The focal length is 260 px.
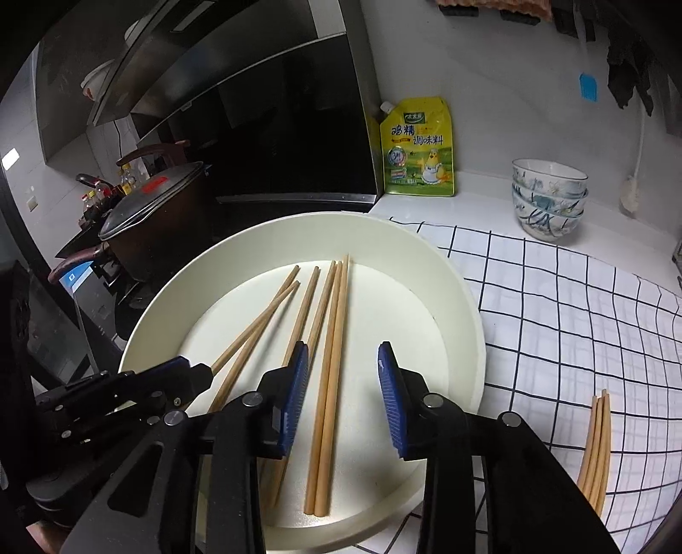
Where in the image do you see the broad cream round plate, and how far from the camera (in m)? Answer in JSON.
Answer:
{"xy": [460, 307], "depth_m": 0.161}

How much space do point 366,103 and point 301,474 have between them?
0.46 metres

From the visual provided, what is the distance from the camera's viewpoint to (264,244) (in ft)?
0.94

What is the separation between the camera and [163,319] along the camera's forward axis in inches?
8.96

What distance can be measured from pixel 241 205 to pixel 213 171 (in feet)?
0.47

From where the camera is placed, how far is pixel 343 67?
0.28 meters

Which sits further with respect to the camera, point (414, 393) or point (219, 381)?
point (219, 381)

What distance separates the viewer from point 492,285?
253 millimetres

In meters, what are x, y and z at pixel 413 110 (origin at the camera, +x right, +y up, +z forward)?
(0.120, 0.305, 0.355)

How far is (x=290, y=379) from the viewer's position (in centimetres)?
9.0

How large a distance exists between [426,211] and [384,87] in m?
0.24

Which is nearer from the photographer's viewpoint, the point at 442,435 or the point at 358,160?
the point at 442,435

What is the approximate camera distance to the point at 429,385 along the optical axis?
0.574ft

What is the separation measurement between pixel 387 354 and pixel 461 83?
432 mm

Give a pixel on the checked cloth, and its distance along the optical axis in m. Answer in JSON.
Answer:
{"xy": [554, 307], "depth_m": 0.214}

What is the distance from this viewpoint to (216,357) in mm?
230

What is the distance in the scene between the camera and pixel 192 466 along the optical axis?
2.17 inches

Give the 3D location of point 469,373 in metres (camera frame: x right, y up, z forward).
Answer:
(0.072, -0.047, 0.131)

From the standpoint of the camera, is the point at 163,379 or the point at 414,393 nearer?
the point at 414,393
